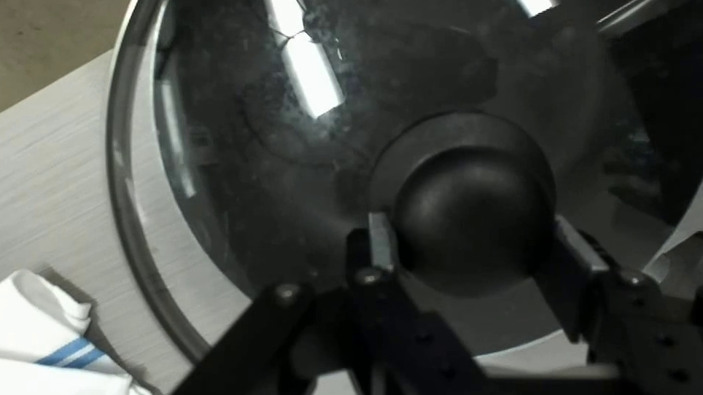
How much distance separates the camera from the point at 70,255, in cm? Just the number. 37.0
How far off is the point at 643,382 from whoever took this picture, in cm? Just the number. 8.6
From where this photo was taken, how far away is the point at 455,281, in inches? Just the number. 5.9
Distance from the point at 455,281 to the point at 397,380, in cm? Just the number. 6.3
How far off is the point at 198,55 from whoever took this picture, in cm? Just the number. 19.4
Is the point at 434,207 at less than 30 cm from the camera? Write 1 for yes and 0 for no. 1
